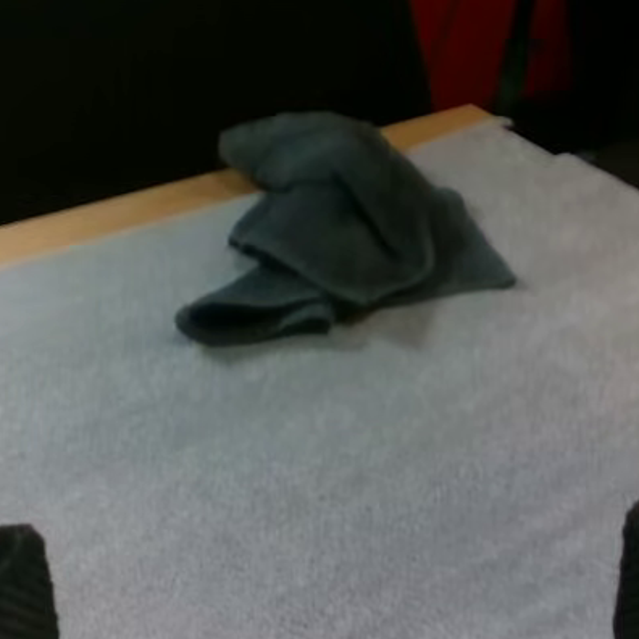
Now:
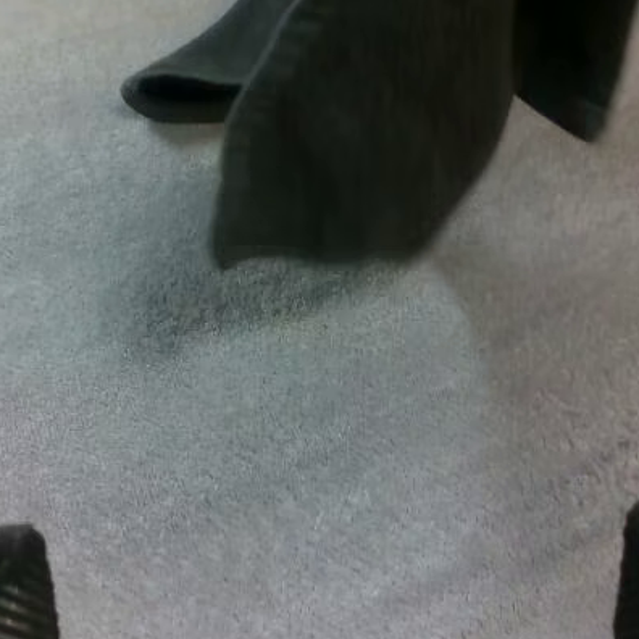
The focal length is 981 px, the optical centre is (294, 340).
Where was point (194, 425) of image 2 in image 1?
[248, 604]
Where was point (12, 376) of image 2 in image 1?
[78, 570]
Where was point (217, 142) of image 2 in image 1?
[261, 359]
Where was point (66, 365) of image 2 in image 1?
[128, 557]
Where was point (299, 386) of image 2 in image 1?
[346, 564]
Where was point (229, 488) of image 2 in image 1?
out of view
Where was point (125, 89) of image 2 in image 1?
[178, 318]
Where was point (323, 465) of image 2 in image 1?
[374, 636]
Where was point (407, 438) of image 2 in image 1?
[455, 606]
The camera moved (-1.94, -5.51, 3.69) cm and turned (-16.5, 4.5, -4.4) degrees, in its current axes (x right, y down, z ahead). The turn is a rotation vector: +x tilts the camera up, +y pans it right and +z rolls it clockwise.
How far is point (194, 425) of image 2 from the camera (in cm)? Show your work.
Same point in image 1: (248, 604)
Lens distortion: small
Corrected for the turn = (248, 604) rotated by (16.5, -4.5, 4.4) degrees = (164, 309)
Parallax in y = 309 - 425 = -116 px
Pixels from centre = 309 - 340 = -31 px
Depth = (focal length * move down - pixels from centre * move ahead) / parallax = (981 * (-5.51) - (-31) * 3.69) / (-116) = (-5405.31 - (-114.39)) / (-116) = -5290.92 / (-116) = 45.6 cm
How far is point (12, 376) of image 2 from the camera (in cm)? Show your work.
Same point in image 1: (78, 570)
Lens distortion: small
Corrected for the turn = (78, 570) rotated by (16.5, -4.5, 4.4) degrees = (-5, 265)
Parallax in y = 265 - 376 = -111 px
Pixels from centre = 265 - 340 = -75 px
Depth = (focal length * move down - pixels from centre * move ahead) / parallax = (981 * (-5.51) - (-75) * 3.69) / (-111) = (-5405.31 - (-276.75)) / (-111) = -5128.56 / (-111) = 46.2 cm
